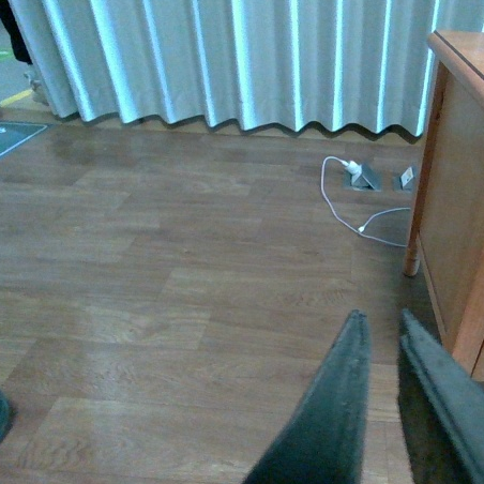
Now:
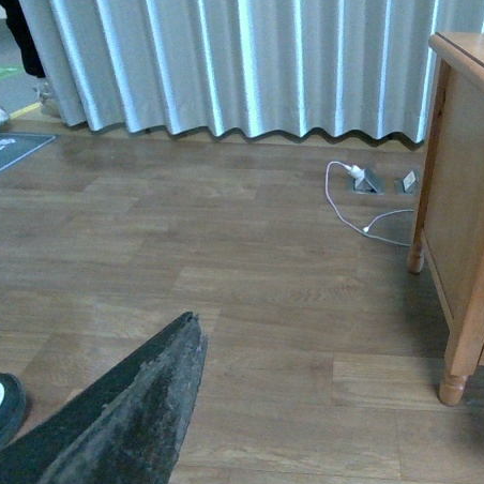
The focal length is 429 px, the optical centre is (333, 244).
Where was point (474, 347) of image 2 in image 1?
[467, 362]
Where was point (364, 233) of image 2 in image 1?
[359, 233]
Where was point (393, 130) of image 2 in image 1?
[392, 122]
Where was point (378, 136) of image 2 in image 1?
[377, 130]
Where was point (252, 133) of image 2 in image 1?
[247, 125]
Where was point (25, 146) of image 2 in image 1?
[15, 136]
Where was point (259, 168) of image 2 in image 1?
[254, 162]
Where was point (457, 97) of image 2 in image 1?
[454, 103]
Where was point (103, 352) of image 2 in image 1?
[90, 358]
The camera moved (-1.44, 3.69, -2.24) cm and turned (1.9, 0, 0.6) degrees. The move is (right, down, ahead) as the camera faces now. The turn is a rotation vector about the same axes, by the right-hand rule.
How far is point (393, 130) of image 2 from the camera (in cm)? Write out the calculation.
Match in image 1: (392, 122)
Lens distortion: small
Without the rotation = (392, 122) rotated by (-1.9, 0, -0.6) degrees = (390, 137)
Parallax in y = 137 - 130 = 7 px, too small to triangulate
Estimated depth ≈ 171.8 cm
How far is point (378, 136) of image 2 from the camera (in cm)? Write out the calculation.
Match in image 1: (377, 130)
Lens distortion: small
Without the rotation = (377, 130) rotated by (-1.9, 0, -0.6) degrees = (376, 145)
Parallax in y = 145 - 136 = 9 px, too small to triangulate
Estimated depth ≈ 170.0 cm
